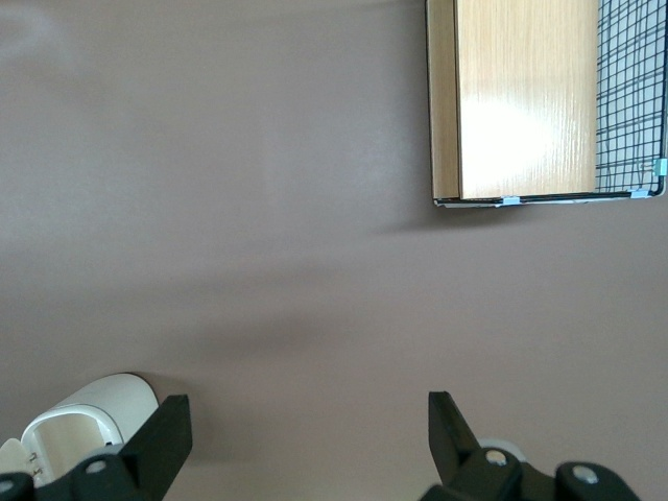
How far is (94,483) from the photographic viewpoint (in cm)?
8.8

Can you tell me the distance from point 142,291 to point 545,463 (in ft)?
2.368

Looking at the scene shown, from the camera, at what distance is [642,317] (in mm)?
641

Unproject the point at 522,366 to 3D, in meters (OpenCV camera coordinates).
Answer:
(0.298, 0.188, 0.650)

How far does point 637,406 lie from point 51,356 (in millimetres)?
964

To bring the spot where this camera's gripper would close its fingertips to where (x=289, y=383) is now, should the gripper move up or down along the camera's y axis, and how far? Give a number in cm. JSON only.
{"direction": "down", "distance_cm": 16.2}

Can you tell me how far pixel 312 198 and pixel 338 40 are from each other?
238mm

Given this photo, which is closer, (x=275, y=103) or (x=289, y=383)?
(x=275, y=103)

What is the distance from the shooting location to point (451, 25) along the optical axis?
461mm

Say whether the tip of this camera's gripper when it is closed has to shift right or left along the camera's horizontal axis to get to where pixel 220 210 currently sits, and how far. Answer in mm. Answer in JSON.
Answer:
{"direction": "left", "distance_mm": 173}

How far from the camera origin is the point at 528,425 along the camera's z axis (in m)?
0.661

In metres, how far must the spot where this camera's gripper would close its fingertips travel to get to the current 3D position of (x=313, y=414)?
0.550

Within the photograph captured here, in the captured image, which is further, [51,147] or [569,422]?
[569,422]

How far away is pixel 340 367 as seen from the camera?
2.134 ft

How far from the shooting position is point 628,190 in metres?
0.378

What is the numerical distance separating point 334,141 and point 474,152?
0.754 ft

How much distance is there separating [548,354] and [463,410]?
0.541 ft

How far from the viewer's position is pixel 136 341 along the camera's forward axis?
0.647 m

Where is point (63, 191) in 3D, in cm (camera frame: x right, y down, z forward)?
(-42.9, -9.3, 62.0)

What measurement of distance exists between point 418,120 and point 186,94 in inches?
13.88

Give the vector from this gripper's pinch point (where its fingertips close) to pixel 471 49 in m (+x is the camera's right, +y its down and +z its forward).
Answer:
(0.157, -0.278, 0.289)

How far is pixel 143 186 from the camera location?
619 millimetres

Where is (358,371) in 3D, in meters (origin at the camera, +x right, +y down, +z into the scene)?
(0.032, 0.194, 0.651)

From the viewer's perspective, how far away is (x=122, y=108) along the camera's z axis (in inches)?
23.89

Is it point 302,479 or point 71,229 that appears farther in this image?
point 302,479
